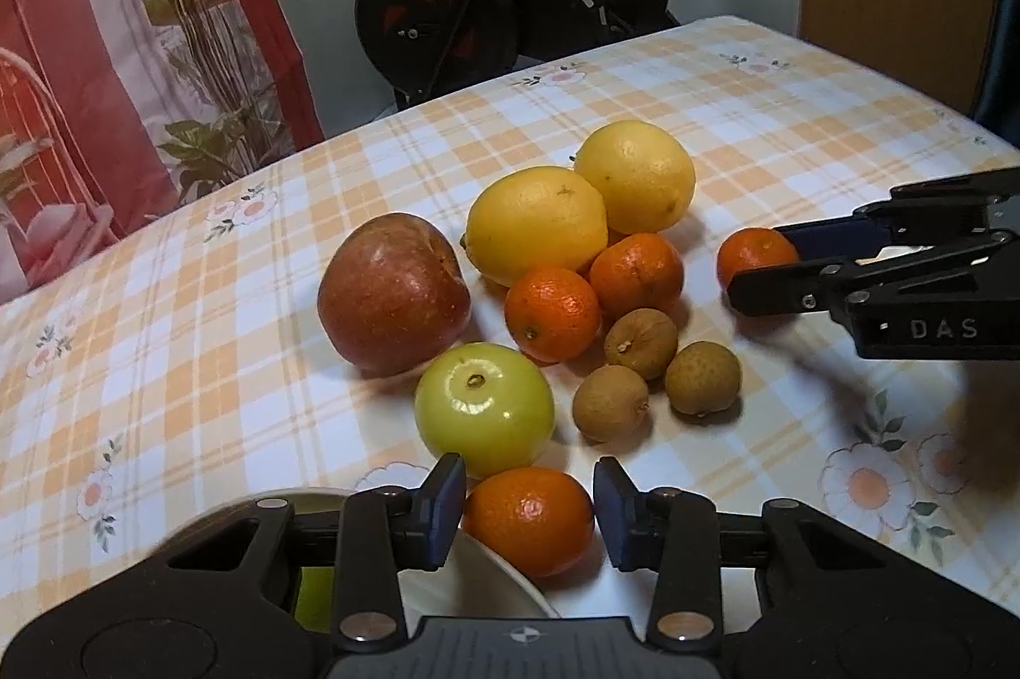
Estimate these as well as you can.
After a quarter turn clockwise of the image, which of the green apple located at (x=483, y=411) or the bowl-side mandarin located at (x=528, y=522) lies closer to the left edge?
The bowl-side mandarin.
Sorting by position in the frame with the lowest in the image listed first, which of the green apple located at (x=483, y=411) or the bowl-side mandarin located at (x=528, y=522) comes first?
The bowl-side mandarin.
